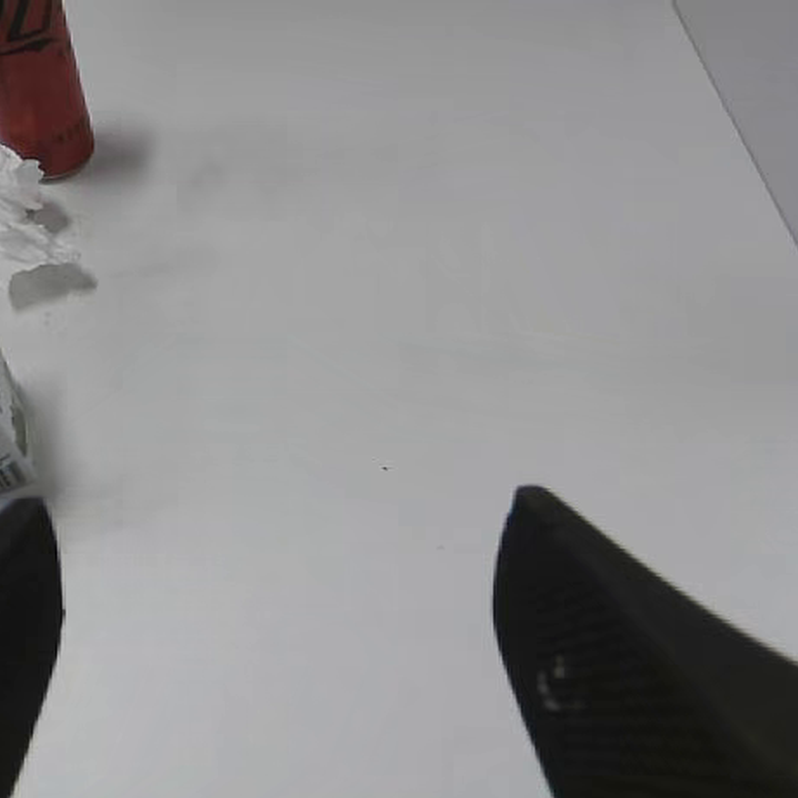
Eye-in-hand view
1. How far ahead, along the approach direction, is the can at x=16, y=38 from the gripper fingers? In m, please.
0.377 m
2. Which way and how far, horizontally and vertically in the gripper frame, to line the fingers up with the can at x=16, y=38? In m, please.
0.129 m left, 0.053 m up
